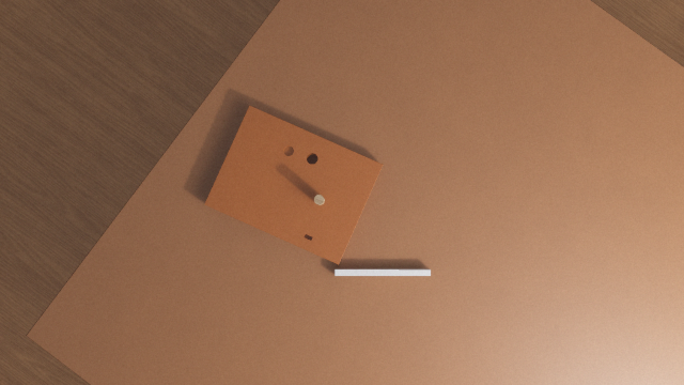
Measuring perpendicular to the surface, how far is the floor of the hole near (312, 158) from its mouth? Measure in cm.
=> 2.0
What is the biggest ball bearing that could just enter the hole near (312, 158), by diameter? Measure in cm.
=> 1.7
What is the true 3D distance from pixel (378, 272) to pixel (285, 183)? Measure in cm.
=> 19.1
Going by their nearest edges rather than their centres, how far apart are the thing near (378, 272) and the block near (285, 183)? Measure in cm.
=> 0.8
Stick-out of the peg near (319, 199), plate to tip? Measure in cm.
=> 3.6
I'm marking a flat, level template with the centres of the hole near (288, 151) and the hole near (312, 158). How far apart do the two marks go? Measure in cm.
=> 3.7
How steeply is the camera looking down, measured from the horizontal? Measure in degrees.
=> 87
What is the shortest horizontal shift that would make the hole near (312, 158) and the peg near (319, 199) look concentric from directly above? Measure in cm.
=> 6.3
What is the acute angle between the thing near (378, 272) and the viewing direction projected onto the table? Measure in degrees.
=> 87
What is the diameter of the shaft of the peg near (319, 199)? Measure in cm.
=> 1.4
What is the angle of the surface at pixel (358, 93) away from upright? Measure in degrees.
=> 90
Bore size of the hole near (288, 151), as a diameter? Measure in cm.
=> 1.5
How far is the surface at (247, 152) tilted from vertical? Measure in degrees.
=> 90
